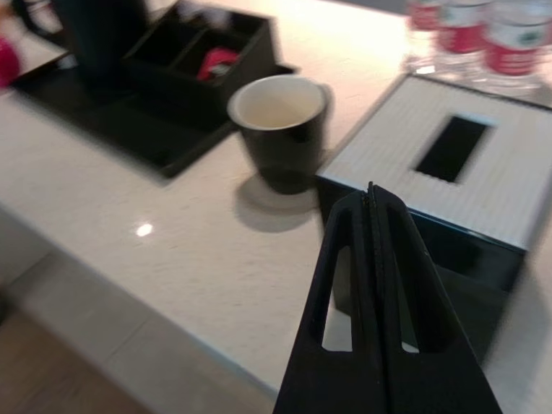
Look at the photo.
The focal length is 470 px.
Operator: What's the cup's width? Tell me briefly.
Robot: 8.4 centimeters or so.
